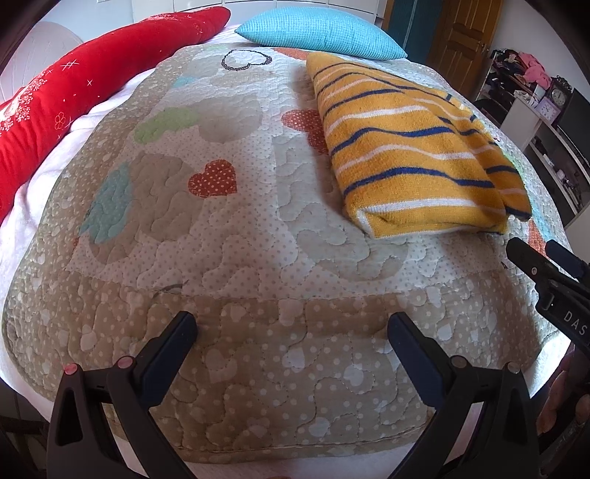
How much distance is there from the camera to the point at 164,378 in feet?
0.22

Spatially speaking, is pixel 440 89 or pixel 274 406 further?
pixel 440 89

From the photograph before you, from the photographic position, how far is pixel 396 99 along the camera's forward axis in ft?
0.45

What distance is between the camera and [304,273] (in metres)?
0.13

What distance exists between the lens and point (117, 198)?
0.497 feet

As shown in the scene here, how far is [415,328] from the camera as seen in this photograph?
86 mm

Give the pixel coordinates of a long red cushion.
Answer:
(92,81)

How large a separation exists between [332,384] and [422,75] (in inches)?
28.89

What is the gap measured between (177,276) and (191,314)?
0.109 ft

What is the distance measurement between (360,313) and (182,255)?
0.367ft

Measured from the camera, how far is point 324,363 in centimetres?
10.4

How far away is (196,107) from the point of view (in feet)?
0.76

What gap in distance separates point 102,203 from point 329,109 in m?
0.21

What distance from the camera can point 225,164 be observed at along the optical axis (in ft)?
0.57

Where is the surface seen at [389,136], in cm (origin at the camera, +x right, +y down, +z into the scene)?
(6.7, -7.5, 13.2)

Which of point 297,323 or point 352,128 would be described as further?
point 352,128

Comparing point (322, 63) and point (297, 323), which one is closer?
point (297, 323)

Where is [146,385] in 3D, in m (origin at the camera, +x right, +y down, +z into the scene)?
(-0.049, 0.047, 0.054)
